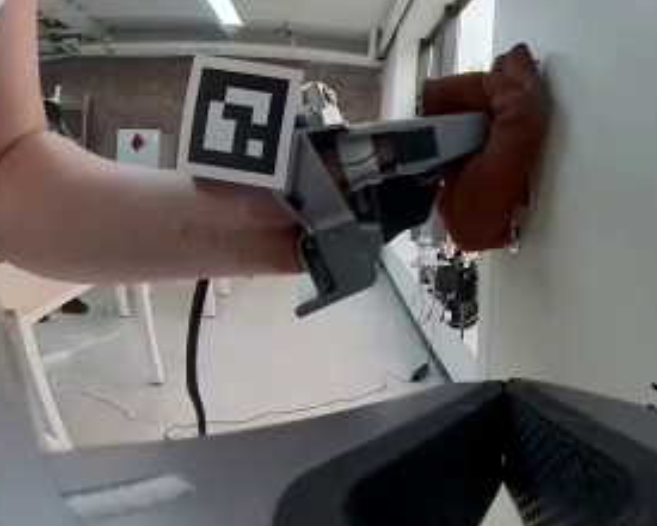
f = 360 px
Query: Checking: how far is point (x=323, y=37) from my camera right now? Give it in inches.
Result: 165.8 in
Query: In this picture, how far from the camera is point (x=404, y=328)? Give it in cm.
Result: 322.9 cm
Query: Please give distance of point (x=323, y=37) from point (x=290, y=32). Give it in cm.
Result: 44.3 cm
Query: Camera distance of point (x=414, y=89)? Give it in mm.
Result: 3746 mm
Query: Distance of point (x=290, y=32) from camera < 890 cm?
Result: yep
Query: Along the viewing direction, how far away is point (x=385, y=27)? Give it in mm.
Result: 3760 mm
